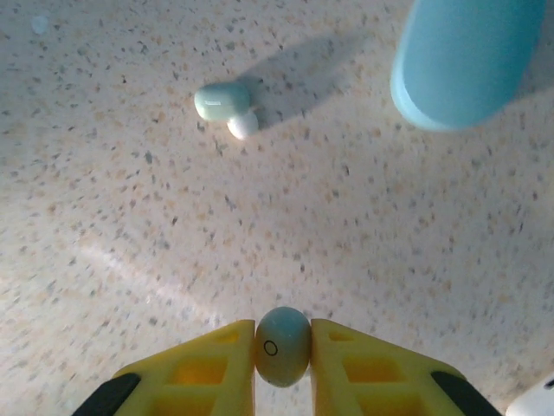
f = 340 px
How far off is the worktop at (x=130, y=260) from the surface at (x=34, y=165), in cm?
6.1
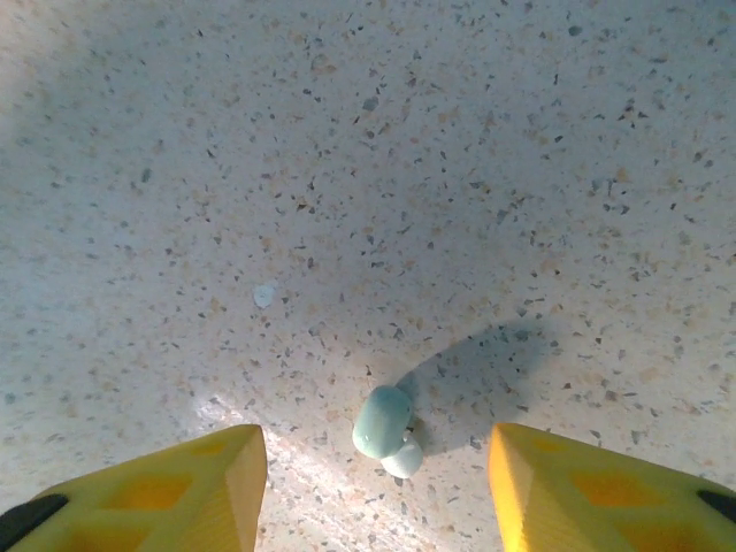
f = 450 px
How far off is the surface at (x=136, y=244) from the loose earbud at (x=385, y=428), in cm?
11.1
